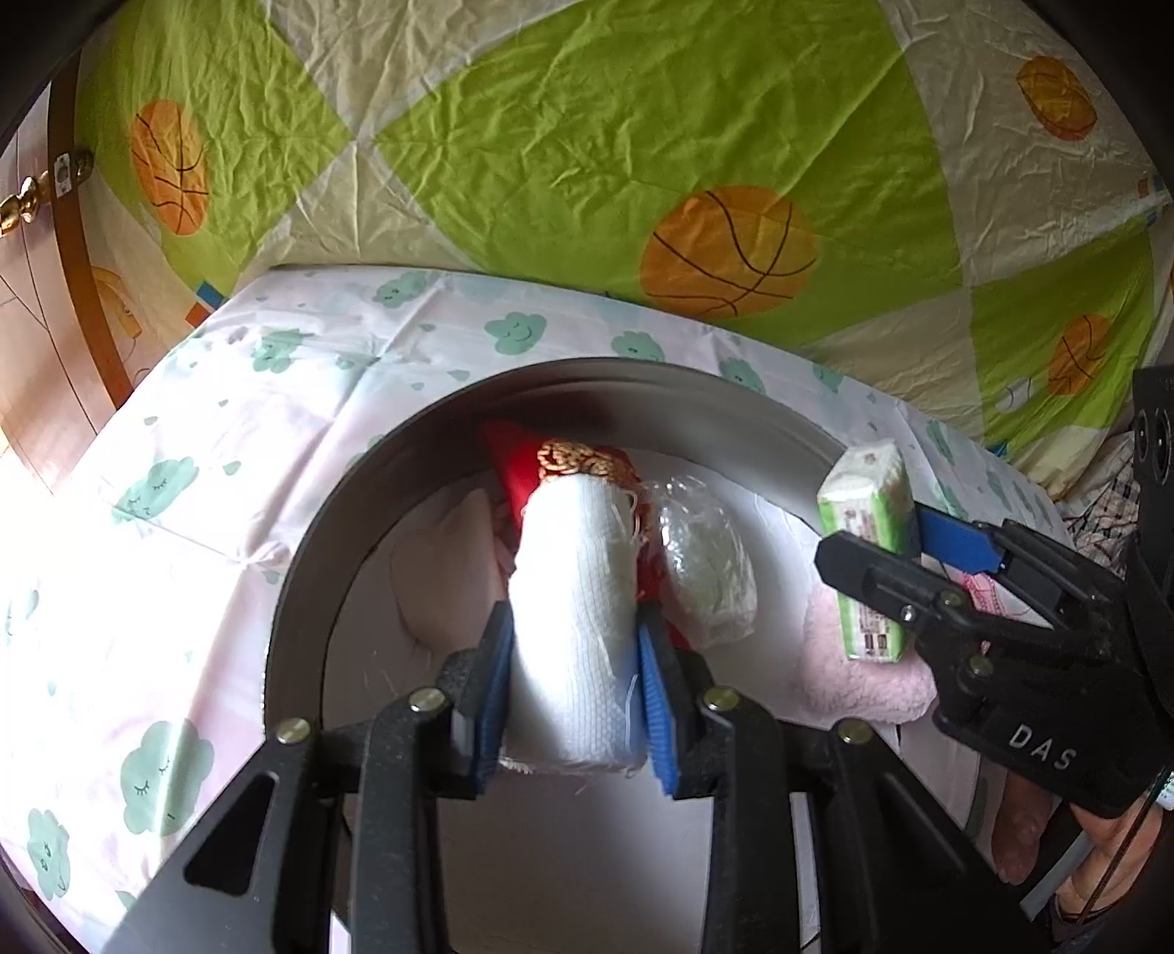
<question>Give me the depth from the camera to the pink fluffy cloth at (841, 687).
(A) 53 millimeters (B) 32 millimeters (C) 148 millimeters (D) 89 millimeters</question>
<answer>C</answer>
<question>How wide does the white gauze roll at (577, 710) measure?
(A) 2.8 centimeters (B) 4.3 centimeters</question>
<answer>A</answer>
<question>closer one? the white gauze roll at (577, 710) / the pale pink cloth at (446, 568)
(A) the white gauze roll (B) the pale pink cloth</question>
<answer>A</answer>
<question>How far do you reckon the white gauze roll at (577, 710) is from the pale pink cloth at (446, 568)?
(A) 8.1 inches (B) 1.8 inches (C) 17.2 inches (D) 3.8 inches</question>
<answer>D</answer>
